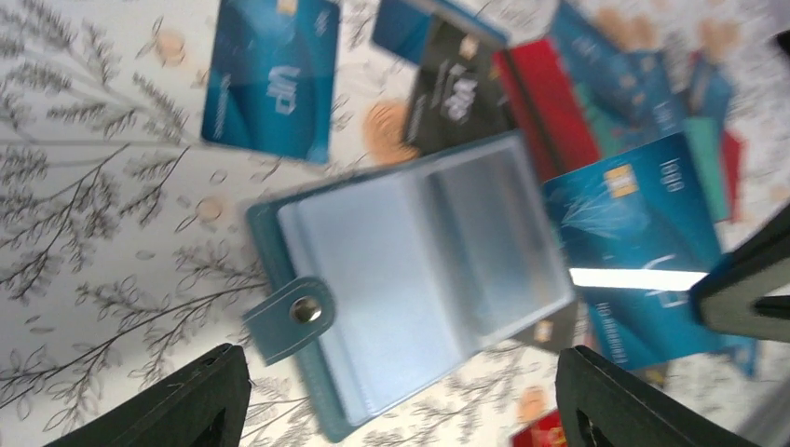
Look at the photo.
Suppose someone rolled the blue VIP card at (x=267, y=112) directly at the sleeved VIP card at (x=459, y=114). Would it head toward the right or left of the photo? Return JSON.
Answer: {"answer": "right"}
Is it accurate to tell a viewer of this photo that the blue VIP card at (x=267, y=112) sits on the left side of the sleeved VIP card at (x=459, y=114)? Return JSON.
Answer: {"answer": "yes"}
